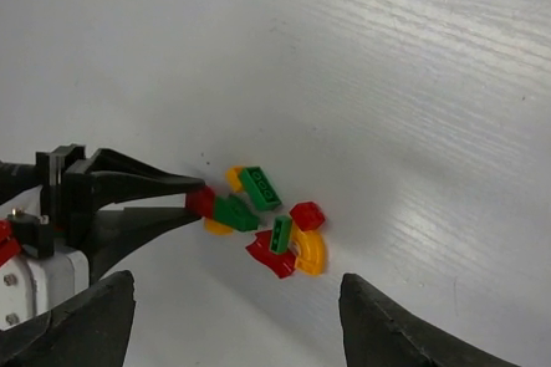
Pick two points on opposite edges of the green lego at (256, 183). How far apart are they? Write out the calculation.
Physical size ≈ 3.6 cm
Endpoints: (246, 167), (272, 209)
Apparent size = √((272 − 246)² + (209 − 167)²) = 49 px
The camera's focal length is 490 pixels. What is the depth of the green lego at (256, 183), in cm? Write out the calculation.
Depth = focal length × physical size / apparent size = 490 × 3.6 / 49 = 36.0 cm
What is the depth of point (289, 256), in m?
0.33
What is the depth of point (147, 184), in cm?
32.4
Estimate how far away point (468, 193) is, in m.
0.25
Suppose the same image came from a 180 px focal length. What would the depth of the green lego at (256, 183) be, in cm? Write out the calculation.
Depth = focal length × physical size / apparent size = 180 × 3.6 / 49 = 13.2 cm
